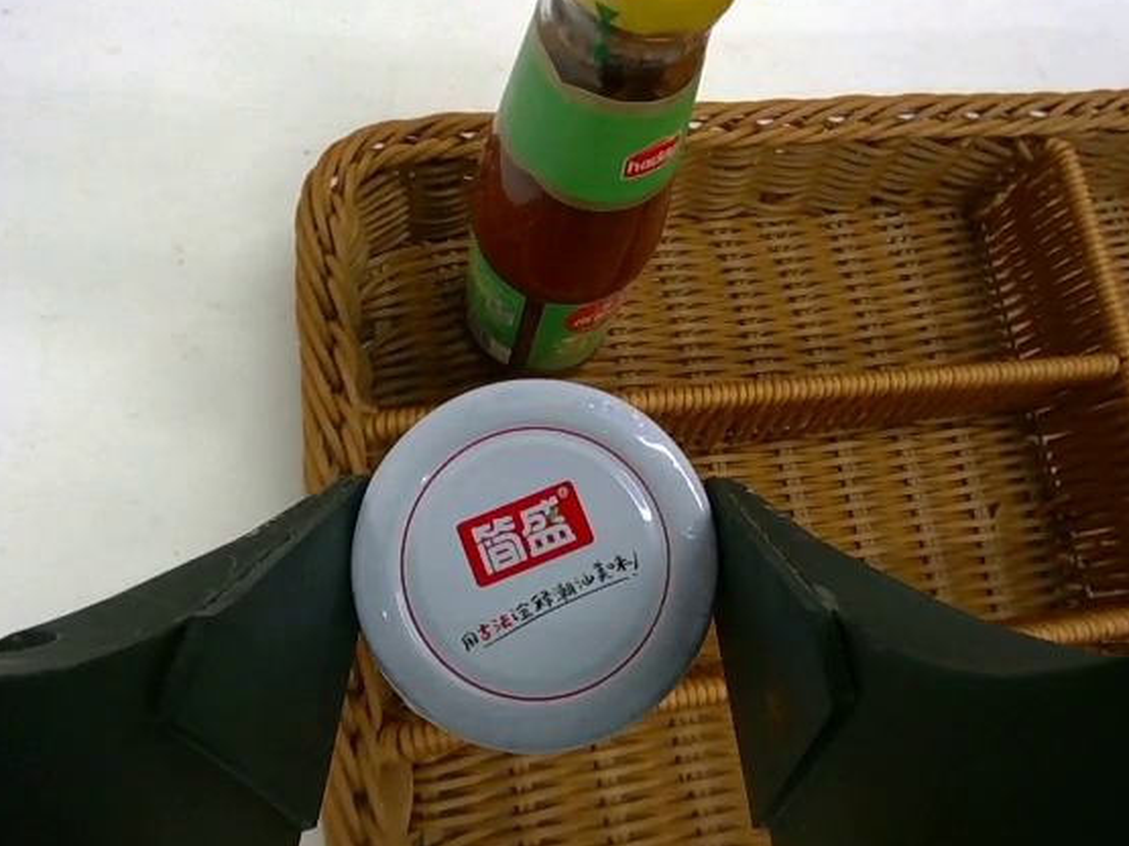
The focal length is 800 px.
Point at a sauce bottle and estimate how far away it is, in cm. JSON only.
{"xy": [584, 147], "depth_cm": 15.8}
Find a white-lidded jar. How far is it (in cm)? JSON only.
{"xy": [533, 554], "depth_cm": 12.6}
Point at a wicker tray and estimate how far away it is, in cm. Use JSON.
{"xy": [932, 320], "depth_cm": 32.3}
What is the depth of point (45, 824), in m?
0.061
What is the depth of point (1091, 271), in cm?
28.0
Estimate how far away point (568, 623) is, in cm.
12.4
